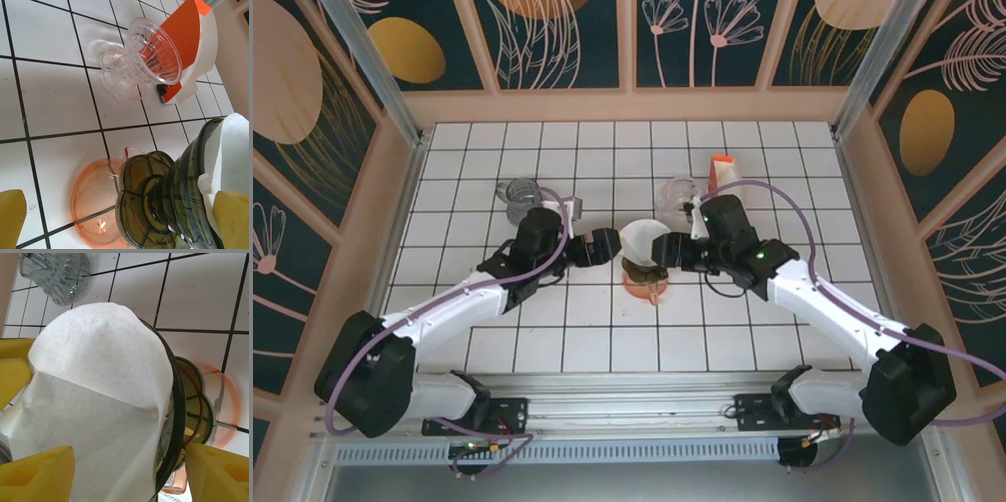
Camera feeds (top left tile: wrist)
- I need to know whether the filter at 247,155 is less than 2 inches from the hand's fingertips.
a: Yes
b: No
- b
